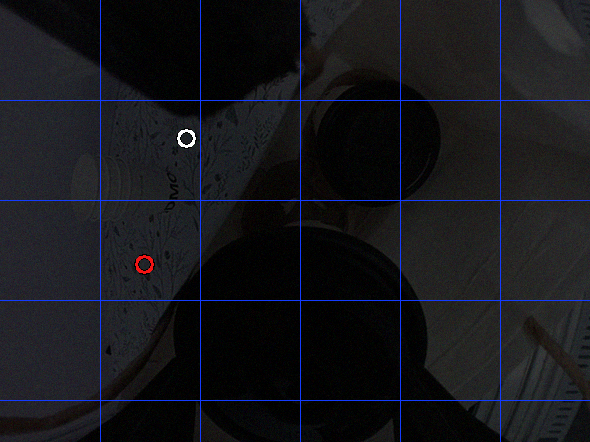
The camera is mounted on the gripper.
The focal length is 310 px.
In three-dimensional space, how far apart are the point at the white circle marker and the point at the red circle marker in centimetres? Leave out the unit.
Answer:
24.0
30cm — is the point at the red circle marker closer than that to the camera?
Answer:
no
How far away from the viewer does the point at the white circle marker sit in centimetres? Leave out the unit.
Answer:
46.7
